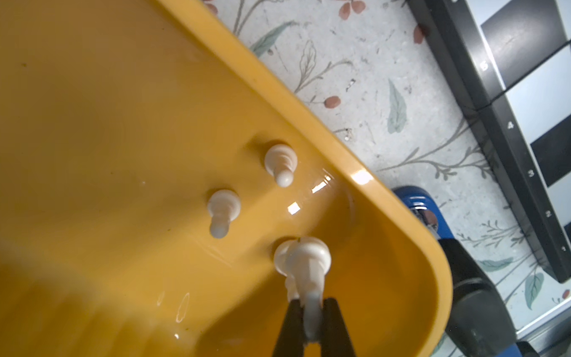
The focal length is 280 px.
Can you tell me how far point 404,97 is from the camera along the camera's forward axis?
13.4cm

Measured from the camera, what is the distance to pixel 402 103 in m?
0.14

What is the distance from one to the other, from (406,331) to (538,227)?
0.11m

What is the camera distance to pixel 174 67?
0.12m

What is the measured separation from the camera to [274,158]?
0.13 metres

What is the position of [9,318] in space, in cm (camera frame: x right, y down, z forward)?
(-12.2, 5.7, 14.4)

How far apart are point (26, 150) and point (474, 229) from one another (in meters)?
0.24

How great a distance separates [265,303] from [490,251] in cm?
14.9

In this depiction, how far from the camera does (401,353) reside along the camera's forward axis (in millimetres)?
117

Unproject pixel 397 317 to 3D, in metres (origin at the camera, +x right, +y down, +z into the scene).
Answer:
(0.048, 0.055, 0.122)

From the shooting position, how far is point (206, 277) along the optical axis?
16.8 centimetres

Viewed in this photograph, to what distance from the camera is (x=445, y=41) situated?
0.11 m

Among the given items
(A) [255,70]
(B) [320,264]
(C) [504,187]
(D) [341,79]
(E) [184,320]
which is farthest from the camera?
(E) [184,320]

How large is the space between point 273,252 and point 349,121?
8.0 cm

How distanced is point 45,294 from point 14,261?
0.067ft

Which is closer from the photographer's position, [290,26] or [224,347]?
[290,26]

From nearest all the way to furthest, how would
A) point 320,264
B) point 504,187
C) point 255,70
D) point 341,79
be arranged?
point 255,70 < point 320,264 < point 341,79 < point 504,187

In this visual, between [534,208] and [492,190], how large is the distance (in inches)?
0.83

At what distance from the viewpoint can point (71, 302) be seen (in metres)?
0.16

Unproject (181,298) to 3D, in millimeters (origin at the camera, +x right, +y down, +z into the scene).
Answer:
(-58, 63, 174)

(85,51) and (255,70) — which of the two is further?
(85,51)

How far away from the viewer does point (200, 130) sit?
13.2 cm

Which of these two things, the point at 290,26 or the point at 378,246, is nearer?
the point at 290,26
